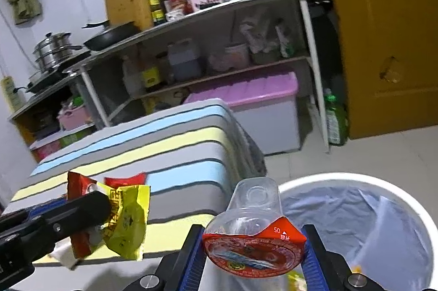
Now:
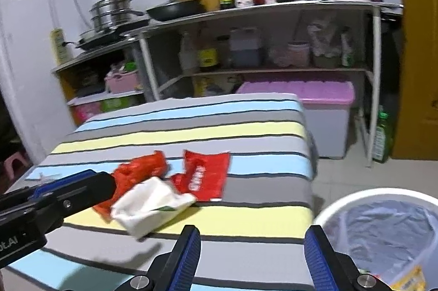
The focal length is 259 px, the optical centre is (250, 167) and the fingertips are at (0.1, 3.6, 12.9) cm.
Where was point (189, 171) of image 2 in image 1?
[112, 197]
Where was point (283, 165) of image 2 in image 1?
[194, 174]
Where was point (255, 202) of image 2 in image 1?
[163, 217]
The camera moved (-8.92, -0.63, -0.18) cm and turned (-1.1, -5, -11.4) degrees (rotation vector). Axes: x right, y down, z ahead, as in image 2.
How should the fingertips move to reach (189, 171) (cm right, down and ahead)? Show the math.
Match in image 1: (112, 197)
Lens distortion: too large to triangulate
Depth by eye ≈ 33.6 cm
Right of the camera ≈ -8.1 cm
Down from the camera ≈ 0.5 cm
Offset = (right, down, depth) − fingertips = (-8.1, 0.5, 33.6) − (0.1, 3.6, 12.9) = (-8.2, -3.1, 20.7) cm
Between the fingers? no
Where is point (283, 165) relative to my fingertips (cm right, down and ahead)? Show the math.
Match in image 1: (194, 174)
Lens distortion: small
With the camera's turn undone = (194, 174) rotated by (1.1, 5, 11.4) degrees = (217, 160)
Shift in x = 217 − 283 = -66 px
Pixels from centre = 217 − 250 = -33 px
Depth = (focal length × move right − pixels from centre × move ahead) / shift = (259 × (-8.92) − (-33) × (-0.18)) / (-66) = (-2310.28 − 5.94) / (-66) = -2316.22 / (-66) = 35.1 cm
Right of the camera = (x − centre x) × depth / focal length = (283 − 250) × 35.1 / 259 = 4.5 cm
Down from the camera = (y − centre y) × depth / focal length = (165 − 167) × 35.1 / 259 = -0.3 cm
Offset = (right, down, depth) − fingertips = (4.5, -0.3, 35.1) − (0.1, 3.6, 12.9) = (4.4, -3.9, 22.2) cm
Between the fingers? no
